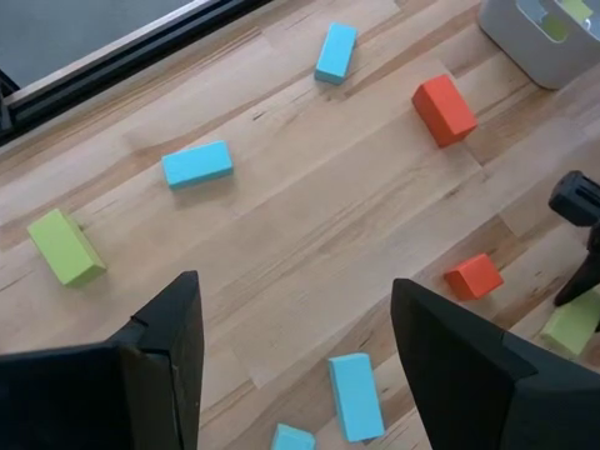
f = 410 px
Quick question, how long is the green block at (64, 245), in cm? 6.5 centimetres
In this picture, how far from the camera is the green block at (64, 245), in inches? 13.0 inches
